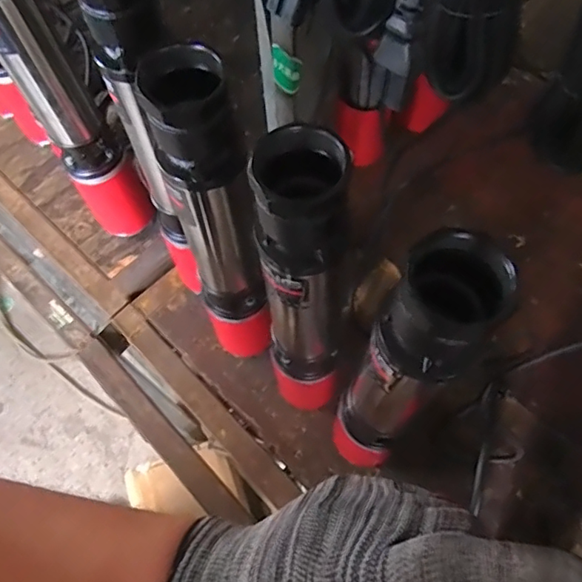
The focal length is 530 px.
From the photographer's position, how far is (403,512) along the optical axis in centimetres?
21.0

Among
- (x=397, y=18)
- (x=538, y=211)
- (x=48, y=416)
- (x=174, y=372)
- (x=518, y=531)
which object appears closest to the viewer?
(x=397, y=18)

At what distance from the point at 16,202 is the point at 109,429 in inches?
31.91

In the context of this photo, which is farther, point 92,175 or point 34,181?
point 34,181

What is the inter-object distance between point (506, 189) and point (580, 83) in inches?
18.58

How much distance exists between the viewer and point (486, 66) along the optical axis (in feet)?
1.33

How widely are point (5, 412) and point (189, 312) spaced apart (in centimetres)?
103.1

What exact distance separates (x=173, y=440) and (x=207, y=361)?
0.349ft

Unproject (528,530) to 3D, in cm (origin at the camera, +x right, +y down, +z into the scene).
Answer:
(26.9, 27.1, 60.5)

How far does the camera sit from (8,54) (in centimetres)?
49.5

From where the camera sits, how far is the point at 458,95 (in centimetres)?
43.1

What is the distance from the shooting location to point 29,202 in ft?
2.67

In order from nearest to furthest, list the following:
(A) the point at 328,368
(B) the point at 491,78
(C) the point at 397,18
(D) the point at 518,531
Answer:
(C) the point at 397,18 < (B) the point at 491,78 < (A) the point at 328,368 < (D) the point at 518,531

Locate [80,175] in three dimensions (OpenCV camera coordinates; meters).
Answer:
(-0.254, -0.139, 0.644)

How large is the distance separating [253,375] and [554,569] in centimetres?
53.7

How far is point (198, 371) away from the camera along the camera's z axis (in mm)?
701

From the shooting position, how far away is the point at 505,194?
79.0 cm

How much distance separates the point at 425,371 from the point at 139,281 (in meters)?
0.54

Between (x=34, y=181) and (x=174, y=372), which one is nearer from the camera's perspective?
(x=174, y=372)

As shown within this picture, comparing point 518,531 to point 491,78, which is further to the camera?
point 518,531

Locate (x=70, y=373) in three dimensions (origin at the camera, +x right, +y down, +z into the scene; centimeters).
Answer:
(-61.8, 23.2, 150.0)

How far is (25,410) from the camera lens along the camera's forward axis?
4.829 feet

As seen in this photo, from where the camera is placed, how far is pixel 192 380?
0.69m
